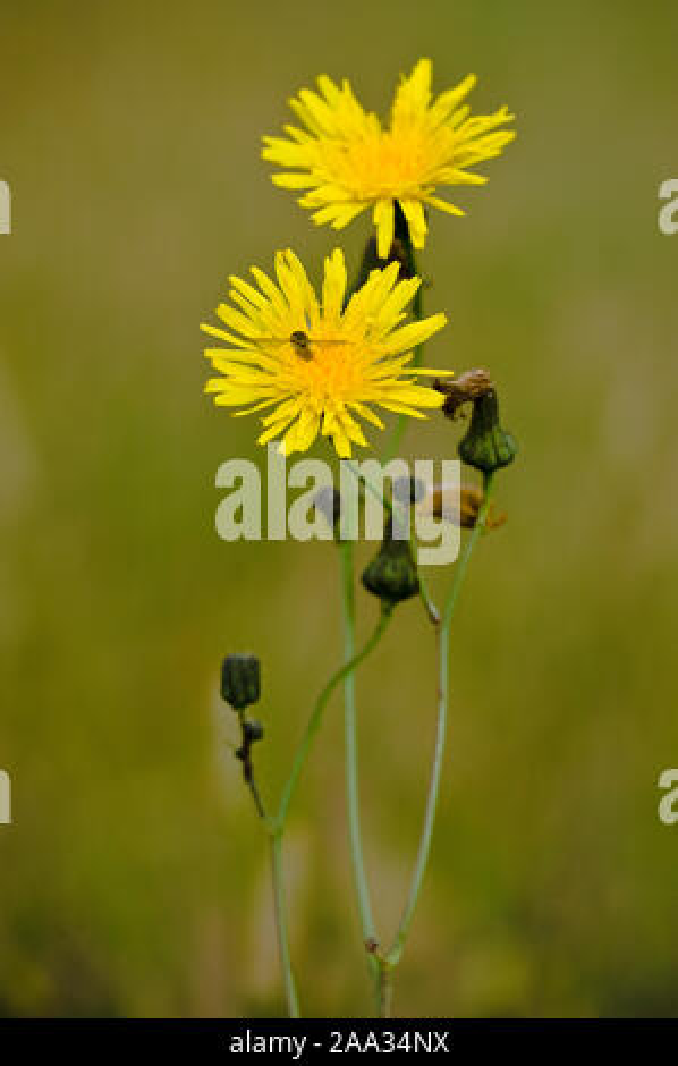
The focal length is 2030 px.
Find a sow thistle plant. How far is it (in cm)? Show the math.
Location: (345, 400)
Opposite edges: (298, 1012), (427, 60)
Apparent size = √((427 − 298)² + (1012 − 60)²) = 961 px
True size ≈ 17.0 cm
Depth = focal length × true size ÷ apparent size = 2030 × 17.0 ÷ 961 = 35.9 cm
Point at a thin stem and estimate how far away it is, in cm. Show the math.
Location: (441, 733)
Opposite edges: (395, 965), (490, 475)
Apparent size = √((490 − 395)² + (965 − 475)²) = 499 px
True size ≈ 8.8 cm
Depth = focal length × true size ÷ apparent size = 2030 × 8.8 ÷ 499 = 35.8 cm
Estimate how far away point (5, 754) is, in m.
0.483
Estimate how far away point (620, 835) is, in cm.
47.8
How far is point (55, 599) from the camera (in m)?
0.506
